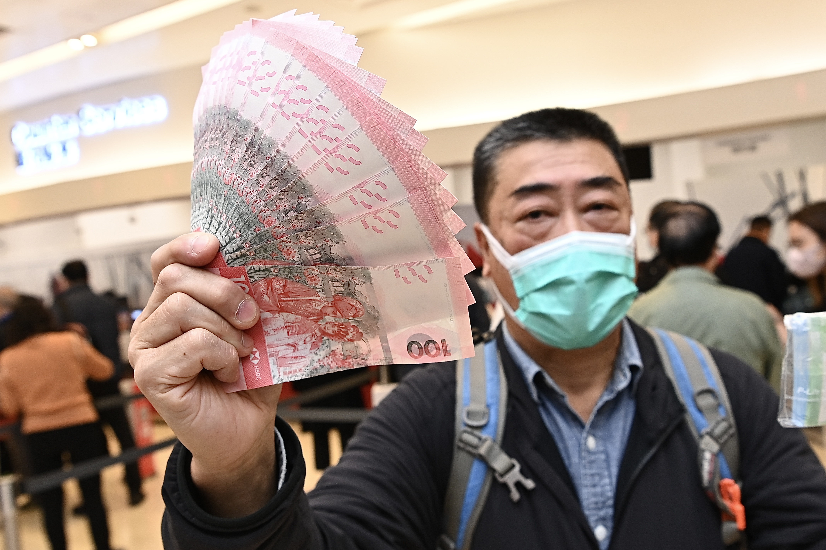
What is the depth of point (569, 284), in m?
0.49
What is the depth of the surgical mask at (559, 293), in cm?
55.0
